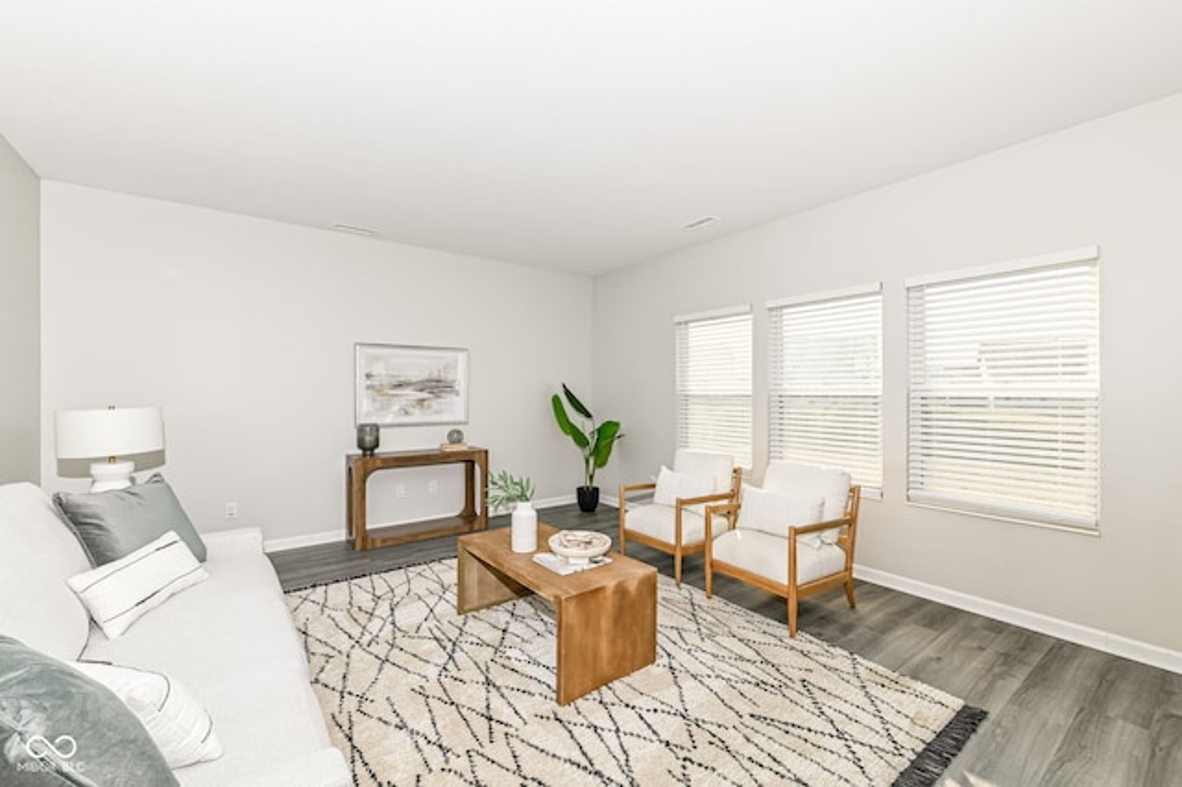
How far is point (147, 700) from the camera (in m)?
1.191
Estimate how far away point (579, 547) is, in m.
2.703
